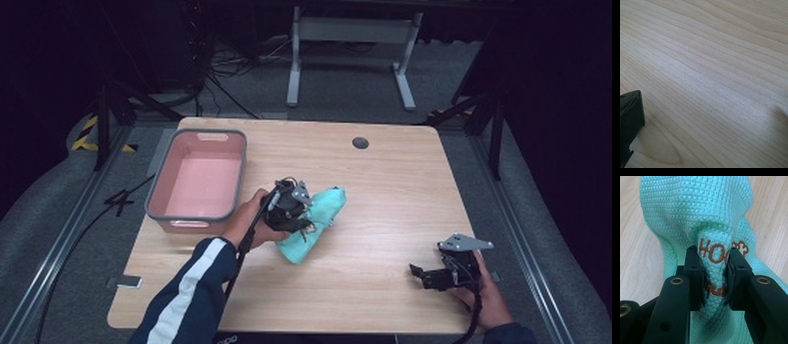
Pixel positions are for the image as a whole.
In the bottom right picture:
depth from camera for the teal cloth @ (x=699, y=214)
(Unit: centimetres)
8.5
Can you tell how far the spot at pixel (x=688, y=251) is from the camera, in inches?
3.9
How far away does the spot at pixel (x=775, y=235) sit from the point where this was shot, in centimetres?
18.5
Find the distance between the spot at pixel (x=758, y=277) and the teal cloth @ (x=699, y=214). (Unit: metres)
0.046
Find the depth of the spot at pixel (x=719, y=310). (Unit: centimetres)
8.9
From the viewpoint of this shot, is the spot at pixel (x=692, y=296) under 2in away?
No.
